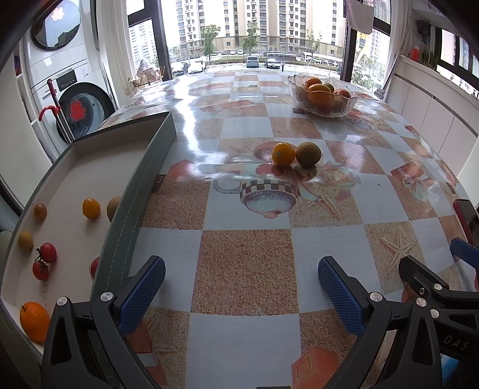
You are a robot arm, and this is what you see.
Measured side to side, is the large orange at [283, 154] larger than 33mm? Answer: no
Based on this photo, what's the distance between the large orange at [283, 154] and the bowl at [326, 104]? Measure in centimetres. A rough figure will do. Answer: Roughly 15cm.
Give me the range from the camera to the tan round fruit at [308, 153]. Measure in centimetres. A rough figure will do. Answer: That's 17cm.
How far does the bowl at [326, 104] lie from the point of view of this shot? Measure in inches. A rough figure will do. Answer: Estimated at 9in.
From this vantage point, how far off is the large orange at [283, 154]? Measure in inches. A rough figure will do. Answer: That's 7in.
